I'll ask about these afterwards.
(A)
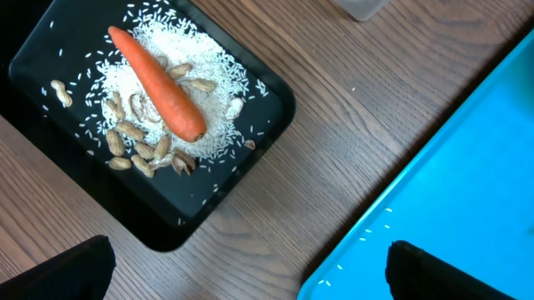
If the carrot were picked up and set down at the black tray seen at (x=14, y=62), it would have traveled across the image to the left.
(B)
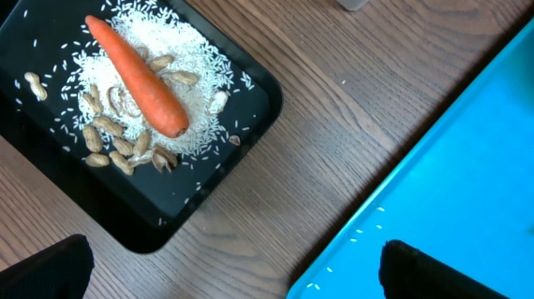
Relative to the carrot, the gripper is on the right.
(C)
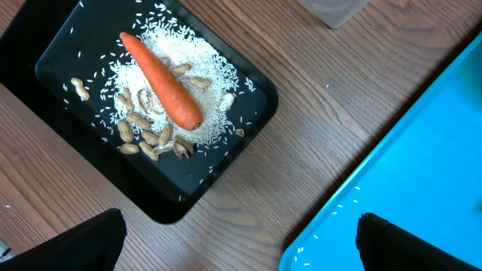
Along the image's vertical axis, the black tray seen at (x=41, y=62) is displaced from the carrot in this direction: up.
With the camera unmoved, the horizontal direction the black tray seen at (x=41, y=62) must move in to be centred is right.
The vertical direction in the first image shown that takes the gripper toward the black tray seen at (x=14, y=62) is up.
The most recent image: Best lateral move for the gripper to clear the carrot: right.
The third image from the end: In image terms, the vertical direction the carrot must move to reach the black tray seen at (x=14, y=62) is up.
